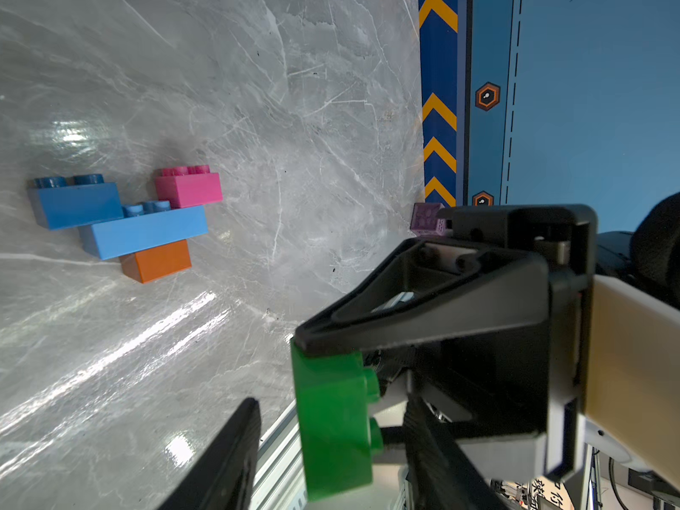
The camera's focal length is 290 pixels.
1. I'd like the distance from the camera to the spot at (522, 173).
57.5 centimeters
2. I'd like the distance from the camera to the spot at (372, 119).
42.3 centimeters
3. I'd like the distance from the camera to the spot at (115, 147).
17.8 centimeters
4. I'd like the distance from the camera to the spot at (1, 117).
13.8 centimeters
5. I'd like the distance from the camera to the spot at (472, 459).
10.0 centimeters
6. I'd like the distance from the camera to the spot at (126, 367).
19.8 centimeters
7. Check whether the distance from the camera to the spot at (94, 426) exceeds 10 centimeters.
yep
